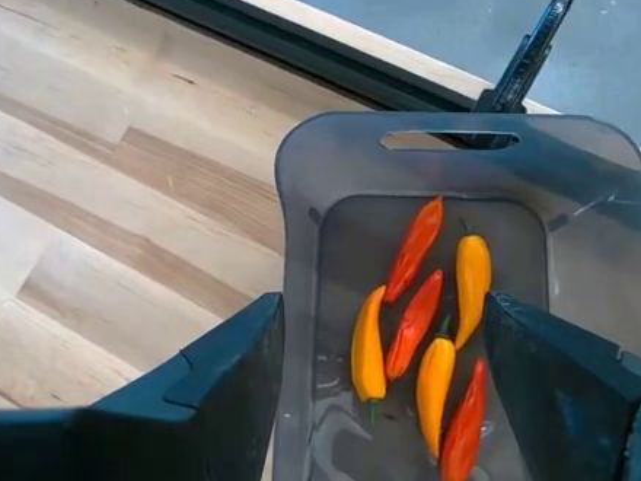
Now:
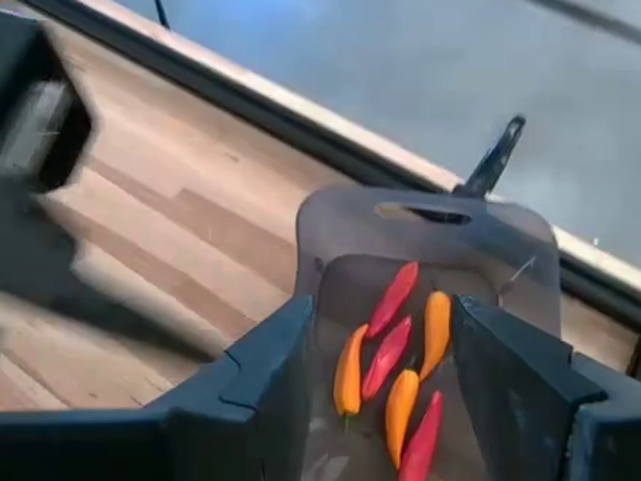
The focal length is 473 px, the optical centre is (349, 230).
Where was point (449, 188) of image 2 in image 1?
[475, 96]
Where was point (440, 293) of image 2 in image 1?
[474, 238]
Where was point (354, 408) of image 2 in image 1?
[379, 393]
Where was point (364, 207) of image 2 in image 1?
[369, 138]
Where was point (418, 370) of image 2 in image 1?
[454, 337]
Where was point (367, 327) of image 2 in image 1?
[385, 288]
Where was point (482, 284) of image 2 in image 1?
[526, 218]
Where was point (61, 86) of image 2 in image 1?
moved
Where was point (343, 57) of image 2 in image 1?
out of view
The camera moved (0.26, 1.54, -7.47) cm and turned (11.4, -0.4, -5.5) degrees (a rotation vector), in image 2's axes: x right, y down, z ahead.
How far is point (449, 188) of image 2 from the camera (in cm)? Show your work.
In image 1: (475, 96)
Lens distortion: small
Corrected for the turn = (475, 96) rotated by (-11.4, 0.4, 5.5) degrees = (482, 205)
Shift in x = 482 - 449 = 33 px
Pixels from centre = 482 - 349 = 133 px
Depth = (focal length * move right - pixels from centre * move ahead) / shift = (473 * 0.26 - 133 * (-7.47)) / 33 = (122.98 - (-993.51)) / 33 = 1116.49 / 33 = 33.8 cm
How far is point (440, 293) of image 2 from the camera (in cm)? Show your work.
In image 1: (474, 238)
Lens distortion: small
Corrected for the turn = (474, 238) rotated by (-11.4, 0.4, 5.5) degrees = (475, 346)
Shift in y = 346 - 293 = 53 px
Pixels from centre = 346 - 230 = 116 px
Depth = (focal length * move down - pixels from centre * move ahead) / shift = (473 * 1.54 - 116 * (-7.47)) / 53 = (728.42 - (-866.52)) / 53 = 1594.94 / 53 = 30.1 cm
